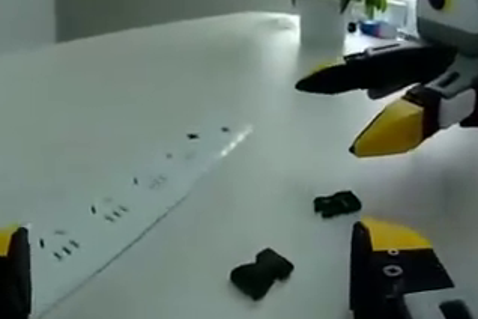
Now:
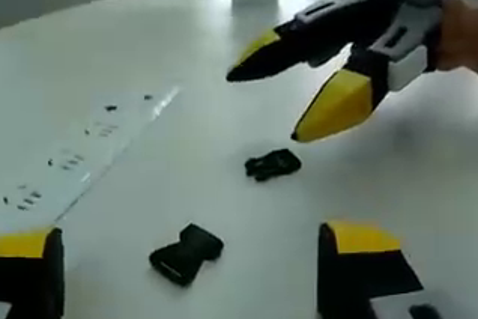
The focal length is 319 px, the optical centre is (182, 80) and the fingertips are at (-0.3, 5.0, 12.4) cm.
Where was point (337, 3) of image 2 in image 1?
[400, 45]
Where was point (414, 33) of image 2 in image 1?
[465, 79]
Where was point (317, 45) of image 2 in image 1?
[378, 79]
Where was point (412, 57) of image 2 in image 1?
[462, 98]
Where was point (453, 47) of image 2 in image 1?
out of view
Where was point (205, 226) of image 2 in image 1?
[278, 251]
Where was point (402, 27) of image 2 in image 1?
[455, 73]
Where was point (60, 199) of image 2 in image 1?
[147, 214]
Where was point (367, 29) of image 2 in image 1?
[424, 70]
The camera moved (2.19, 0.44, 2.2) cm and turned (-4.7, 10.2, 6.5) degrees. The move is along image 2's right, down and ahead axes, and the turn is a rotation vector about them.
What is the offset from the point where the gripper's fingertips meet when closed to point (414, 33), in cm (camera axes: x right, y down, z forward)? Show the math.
In image 1: (465, 79)
Lens distortion: too large to triangulate
Depth by eye ≈ 16.0 cm
Right of the camera ≈ 14.6 cm
Down from the camera ≈ -3.0 cm
From the fingertips = (right, down, depth) − fingertips = (14.6, -3.0, 16.0) − (-0.3, 5.0, 12.4) = (14.9, -8.0, 3.6) cm
Between the fingers? no
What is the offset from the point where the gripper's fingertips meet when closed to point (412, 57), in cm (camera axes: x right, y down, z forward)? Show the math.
In image 1: (462, 98)
Lens distortion: too large to triangulate
Depth by eye ≈ 15.4 cm
Right of the camera ≈ 13.8 cm
Down from the camera ≈ -1.4 cm
From the fingertips = (right, down, depth) − fingertips = (13.8, -1.4, 15.4) − (-0.3, 5.0, 12.4) = (14.1, -6.4, 3.0) cm
Between the fingers? no
